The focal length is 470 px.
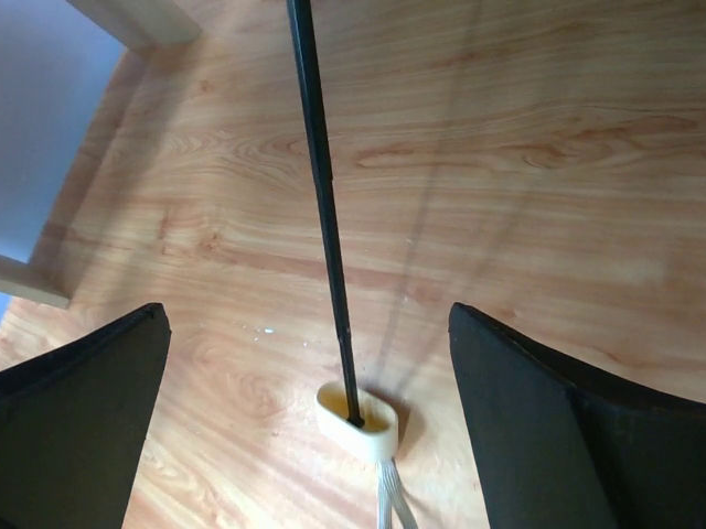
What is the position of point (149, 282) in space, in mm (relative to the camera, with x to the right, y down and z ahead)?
(-210, 19, 470)

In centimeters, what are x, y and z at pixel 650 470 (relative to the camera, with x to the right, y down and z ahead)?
(3.9, 2.7, 6.6)

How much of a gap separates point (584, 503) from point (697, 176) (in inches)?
9.03

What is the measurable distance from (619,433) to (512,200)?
0.240 m

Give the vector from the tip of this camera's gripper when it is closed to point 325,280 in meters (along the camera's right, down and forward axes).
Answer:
(0.000, -0.005, 0.203)

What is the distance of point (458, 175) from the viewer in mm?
322

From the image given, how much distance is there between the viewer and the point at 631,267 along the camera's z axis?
0.821 ft

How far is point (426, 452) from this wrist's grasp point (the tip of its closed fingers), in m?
0.163

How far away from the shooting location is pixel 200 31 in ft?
1.977

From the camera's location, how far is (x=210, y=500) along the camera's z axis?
337mm

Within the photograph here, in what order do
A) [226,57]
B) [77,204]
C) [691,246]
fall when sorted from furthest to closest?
[77,204], [226,57], [691,246]

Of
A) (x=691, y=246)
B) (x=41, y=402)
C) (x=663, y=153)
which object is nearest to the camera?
(x=41, y=402)

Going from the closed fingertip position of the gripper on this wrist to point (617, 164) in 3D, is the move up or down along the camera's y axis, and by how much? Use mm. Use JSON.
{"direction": "up", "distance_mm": 72}

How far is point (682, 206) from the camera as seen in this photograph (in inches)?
9.77

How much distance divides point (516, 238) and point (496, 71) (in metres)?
0.127

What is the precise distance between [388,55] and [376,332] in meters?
0.233

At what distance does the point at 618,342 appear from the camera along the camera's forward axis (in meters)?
0.242

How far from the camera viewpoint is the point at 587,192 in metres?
0.274

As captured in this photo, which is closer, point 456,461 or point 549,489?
point 549,489

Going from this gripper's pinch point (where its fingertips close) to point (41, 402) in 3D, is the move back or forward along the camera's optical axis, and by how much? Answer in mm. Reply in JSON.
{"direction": "back", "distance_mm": 71}

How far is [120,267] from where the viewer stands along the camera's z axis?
20.10 inches

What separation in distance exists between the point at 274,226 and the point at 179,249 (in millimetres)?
127

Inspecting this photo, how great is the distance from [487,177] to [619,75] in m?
0.091

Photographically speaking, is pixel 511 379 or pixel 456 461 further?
pixel 456 461

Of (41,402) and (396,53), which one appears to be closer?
(41,402)

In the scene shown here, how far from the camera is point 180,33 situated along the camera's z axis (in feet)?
1.987

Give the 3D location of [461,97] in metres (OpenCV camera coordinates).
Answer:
(0.076, -0.118, 0.342)
